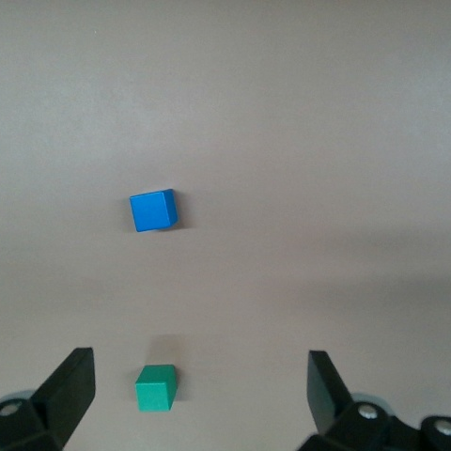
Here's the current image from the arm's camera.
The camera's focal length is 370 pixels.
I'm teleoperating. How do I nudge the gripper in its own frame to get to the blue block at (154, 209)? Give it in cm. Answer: In the tool frame, the offset from the fingertips to the blue block at (154, 209) is 8.7 centimeters to the left, 4.5 centimeters up and 33.8 centimeters forward.
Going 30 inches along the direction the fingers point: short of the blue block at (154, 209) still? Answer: No
